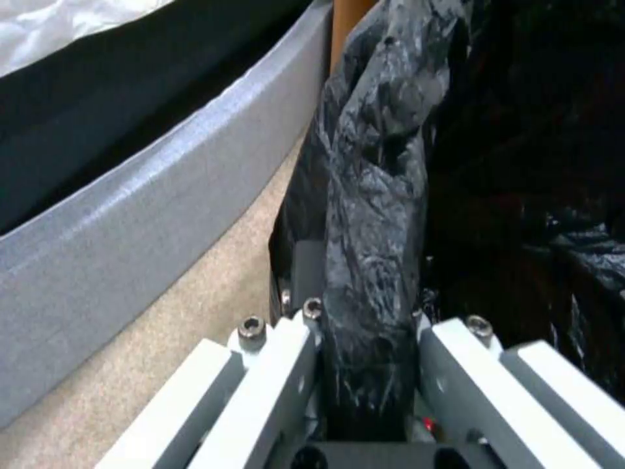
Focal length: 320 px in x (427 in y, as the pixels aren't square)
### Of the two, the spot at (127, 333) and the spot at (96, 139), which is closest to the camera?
the spot at (96, 139)

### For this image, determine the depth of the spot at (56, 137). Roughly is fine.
14 inches

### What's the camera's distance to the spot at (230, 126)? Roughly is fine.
21 inches

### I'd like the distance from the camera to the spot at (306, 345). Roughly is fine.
4 inches

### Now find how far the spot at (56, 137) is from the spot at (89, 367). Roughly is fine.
11 inches

